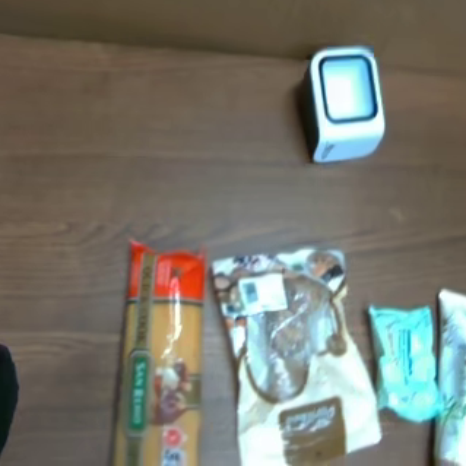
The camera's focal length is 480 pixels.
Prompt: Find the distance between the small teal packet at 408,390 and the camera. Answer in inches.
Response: 20.5 in

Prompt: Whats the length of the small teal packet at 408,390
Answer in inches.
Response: 4.7 in

